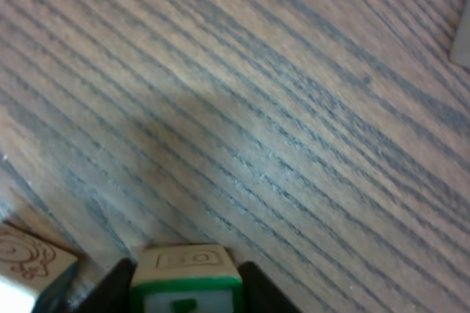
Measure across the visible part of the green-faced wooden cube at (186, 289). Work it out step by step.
Real size ≈ 2.8 cm
Edge pixels: (130, 289), (242, 289)
Size in the image = 242 - 130 = 112 px
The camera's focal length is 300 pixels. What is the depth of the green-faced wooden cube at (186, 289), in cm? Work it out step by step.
Depth = focal length * real size / size in the image = 300 * 2.8 / 112 = 7.5 cm
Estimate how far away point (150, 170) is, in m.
0.107
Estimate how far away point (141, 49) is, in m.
0.107
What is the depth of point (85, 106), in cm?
10.6
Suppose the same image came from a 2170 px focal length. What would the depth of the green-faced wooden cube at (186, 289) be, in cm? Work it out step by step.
Depth = focal length * real size / size in the image = 2170 * 2.8 / 112 = 54.2 cm
